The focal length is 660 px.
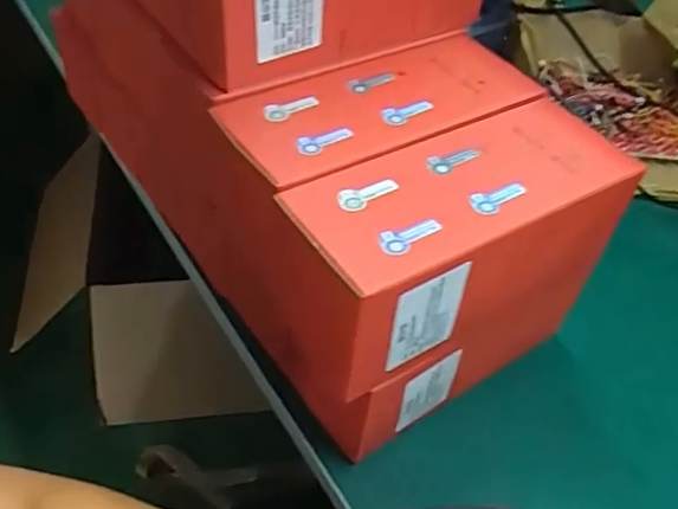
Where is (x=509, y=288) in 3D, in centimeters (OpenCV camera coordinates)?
(9.0, 1.8, 34.6)

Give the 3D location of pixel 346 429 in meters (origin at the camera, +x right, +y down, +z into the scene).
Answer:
(0.004, 0.094, 0.356)

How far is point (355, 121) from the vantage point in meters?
0.348

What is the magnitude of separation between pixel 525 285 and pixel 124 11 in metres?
0.311

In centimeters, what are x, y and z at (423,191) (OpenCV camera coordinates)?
(4.0, -3.0, 31.5)

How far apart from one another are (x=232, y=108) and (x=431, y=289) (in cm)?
14.7

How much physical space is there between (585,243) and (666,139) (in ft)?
1.074

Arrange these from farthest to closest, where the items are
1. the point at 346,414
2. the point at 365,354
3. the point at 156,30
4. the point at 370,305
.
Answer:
the point at 156,30
the point at 346,414
the point at 365,354
the point at 370,305

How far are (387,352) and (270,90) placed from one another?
157 mm

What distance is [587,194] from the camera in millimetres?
325

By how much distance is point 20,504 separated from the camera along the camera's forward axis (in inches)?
11.02

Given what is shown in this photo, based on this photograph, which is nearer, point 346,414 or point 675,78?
point 346,414

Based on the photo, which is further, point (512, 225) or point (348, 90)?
point (348, 90)

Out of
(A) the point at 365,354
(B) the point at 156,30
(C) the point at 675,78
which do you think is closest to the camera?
(A) the point at 365,354

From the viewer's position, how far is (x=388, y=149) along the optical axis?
0.339 meters

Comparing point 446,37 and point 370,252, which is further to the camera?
point 446,37

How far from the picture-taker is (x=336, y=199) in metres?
0.309

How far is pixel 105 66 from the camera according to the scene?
1.683 ft

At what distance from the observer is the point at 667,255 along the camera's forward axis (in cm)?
53.0

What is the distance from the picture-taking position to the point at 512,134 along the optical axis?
1.166ft

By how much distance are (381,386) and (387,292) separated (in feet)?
0.267

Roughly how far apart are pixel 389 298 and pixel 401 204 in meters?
0.051

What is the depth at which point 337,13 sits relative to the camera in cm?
36.6
